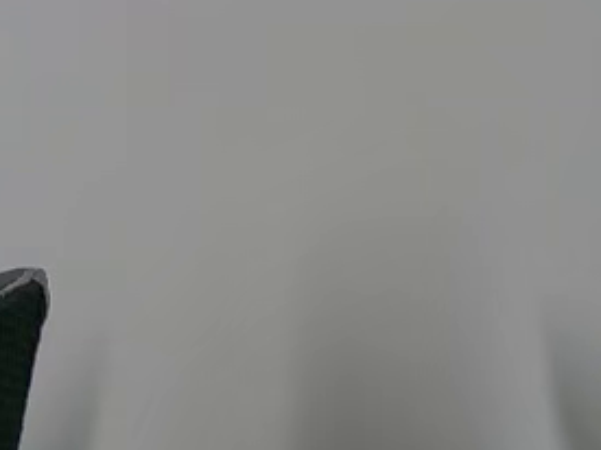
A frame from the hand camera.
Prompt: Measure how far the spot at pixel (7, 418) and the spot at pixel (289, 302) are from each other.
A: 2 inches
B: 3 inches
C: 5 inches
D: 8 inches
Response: B

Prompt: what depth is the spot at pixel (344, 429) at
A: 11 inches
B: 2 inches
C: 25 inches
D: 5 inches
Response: D

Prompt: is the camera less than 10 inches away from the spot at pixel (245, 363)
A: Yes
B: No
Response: A

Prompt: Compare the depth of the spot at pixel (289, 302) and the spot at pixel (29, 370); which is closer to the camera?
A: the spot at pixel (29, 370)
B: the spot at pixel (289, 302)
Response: A

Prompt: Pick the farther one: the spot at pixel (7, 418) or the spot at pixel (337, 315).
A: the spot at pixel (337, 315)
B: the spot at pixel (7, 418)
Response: A

